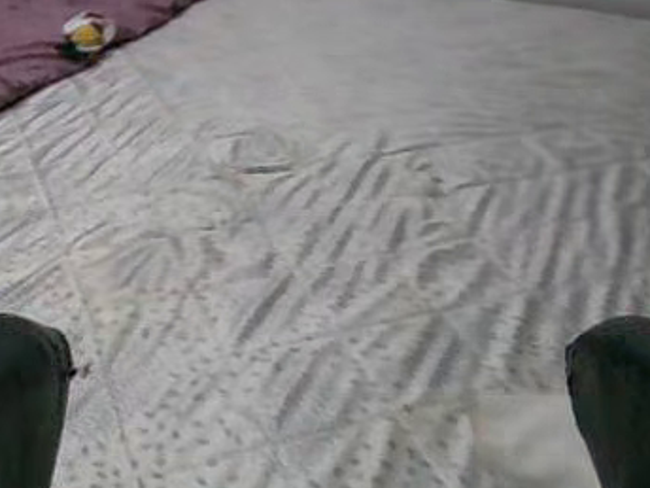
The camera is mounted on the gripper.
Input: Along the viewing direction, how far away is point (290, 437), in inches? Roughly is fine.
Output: 20 inches, roughly.
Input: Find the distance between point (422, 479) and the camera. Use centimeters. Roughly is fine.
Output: Depth: 50 centimeters.
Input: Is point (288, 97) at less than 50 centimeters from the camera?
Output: No.
